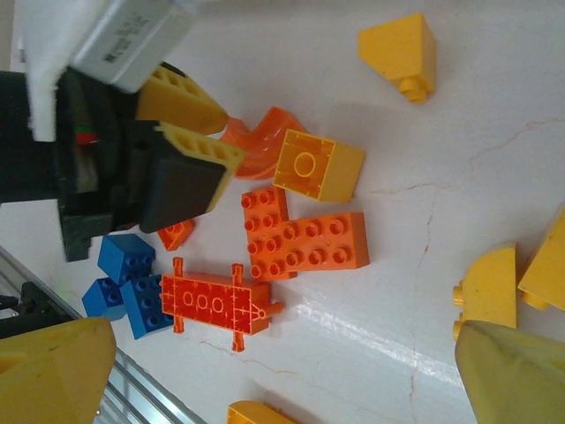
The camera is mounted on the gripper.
Prompt: From the gripper, is the yellow brick seen at (399, 48) toward the left or right edge of the image?
Response: Right.

Prompt: In the camera image, is the blocky yellow-orange brick seen at (319, 168) up or down from the yellow brick seen at (399, 48)?
Response: Down.

Prompt: Is my hand over to the right of the blocky yellow-orange brick seen at (319, 168)?
Response: No.

Prompt: Does pushing the gripper 5 cm ahead make its fingertips undershoot the blocky yellow-orange brick seen at (319, 168)?
Response: Yes.

Prompt: Is advancing the gripper 5.6 cm too little to take its fingertips up to the yellow brick seen at (399, 48)?
Response: Yes.

